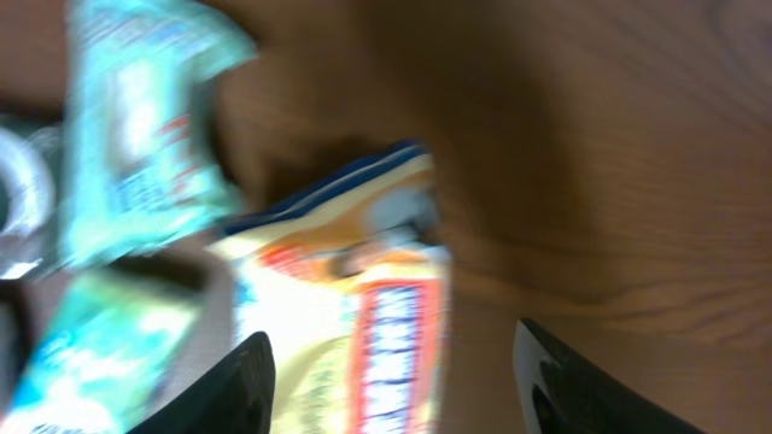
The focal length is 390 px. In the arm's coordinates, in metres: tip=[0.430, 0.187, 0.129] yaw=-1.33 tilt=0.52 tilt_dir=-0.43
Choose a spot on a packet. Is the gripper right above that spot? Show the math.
Packet: pixel (339, 258)
Going straight down, the gripper lands at: (318, 286)
Offset right in the picture ≈ 0.009 m
Offset up in the picture ≈ 0.012 m
Picture right, in the arm's axes = (cos(yaw), sin(yaw)) = (cos(-1.33), sin(-1.33)) = (0.238, -0.971)
Picture up, in the arm's axes = (-sin(yaw), cos(yaw)) = (0.971, 0.238)
Move = offset right × picture right + offset up × picture up = 0.009 × (0.238, -0.971) + 0.012 × (0.971, 0.238) = (0.014, -0.006) m
Goal = tip + move = (0.430, 0.187) + (0.014, -0.006) = (0.444, 0.181) m
Length of the move = √(0.014² + (-0.006)²) = 0.015 m
Lined up (within 0.02 m)? 0.015 < 0.02, so yes
